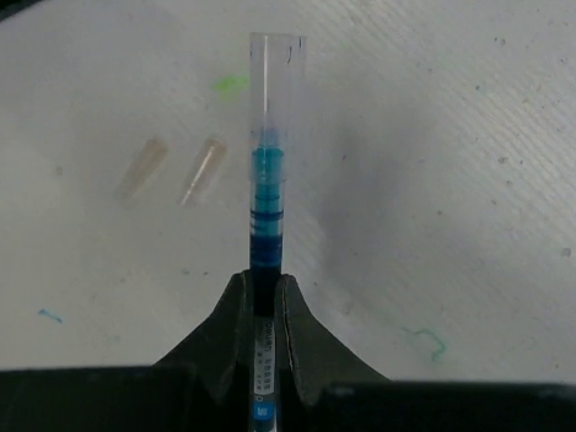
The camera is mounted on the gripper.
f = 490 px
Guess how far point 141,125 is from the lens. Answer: 22.6 cm or so.
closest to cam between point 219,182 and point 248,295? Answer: Point 248,295 is closer to the camera.
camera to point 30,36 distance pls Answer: The camera is 23.6 cm from point 30,36.
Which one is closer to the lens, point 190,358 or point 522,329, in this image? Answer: The closer one is point 190,358.
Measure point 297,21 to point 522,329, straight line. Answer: That's roughly 15.4 cm.
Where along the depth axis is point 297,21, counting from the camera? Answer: Close to 19.9 cm.
